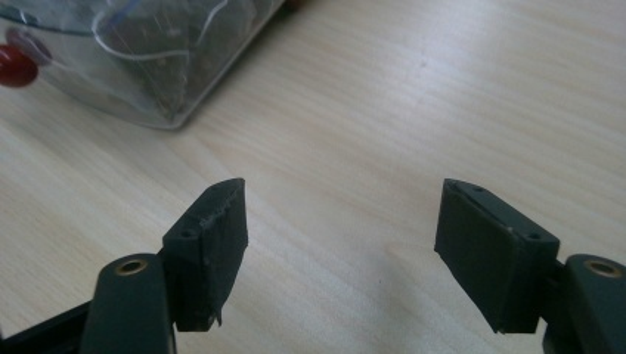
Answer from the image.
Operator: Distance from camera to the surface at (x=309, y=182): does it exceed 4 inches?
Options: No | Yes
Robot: Yes
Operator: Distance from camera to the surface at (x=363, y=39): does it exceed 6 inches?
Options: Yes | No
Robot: Yes
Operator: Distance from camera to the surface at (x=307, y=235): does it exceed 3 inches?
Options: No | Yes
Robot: Yes
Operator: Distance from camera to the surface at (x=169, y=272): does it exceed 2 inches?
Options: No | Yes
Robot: Yes
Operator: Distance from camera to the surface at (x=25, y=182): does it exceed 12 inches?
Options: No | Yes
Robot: No
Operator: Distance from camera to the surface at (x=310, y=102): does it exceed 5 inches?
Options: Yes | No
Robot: Yes
